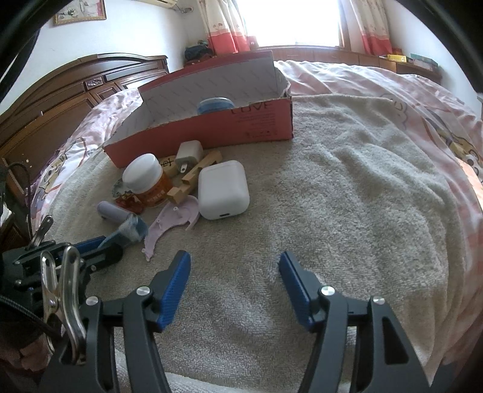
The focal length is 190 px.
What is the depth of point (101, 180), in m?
0.261
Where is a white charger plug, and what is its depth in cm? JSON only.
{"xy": [190, 152], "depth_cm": 18.5}
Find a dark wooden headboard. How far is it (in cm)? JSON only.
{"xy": [123, 70], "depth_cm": 102.3}
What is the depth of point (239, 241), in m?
0.136
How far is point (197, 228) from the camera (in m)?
0.153
